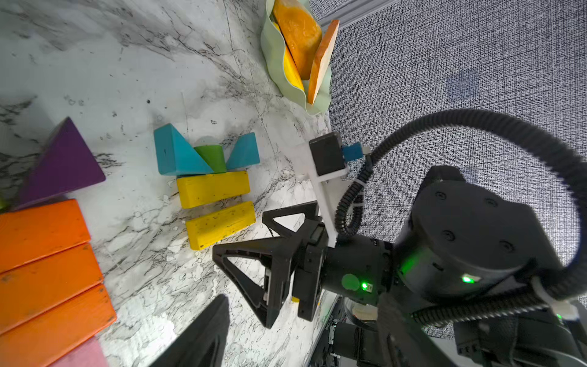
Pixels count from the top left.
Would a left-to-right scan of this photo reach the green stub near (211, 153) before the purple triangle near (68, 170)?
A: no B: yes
A
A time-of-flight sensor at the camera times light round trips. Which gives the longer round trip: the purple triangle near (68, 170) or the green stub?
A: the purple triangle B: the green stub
B
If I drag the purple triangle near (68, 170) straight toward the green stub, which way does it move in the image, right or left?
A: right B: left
A
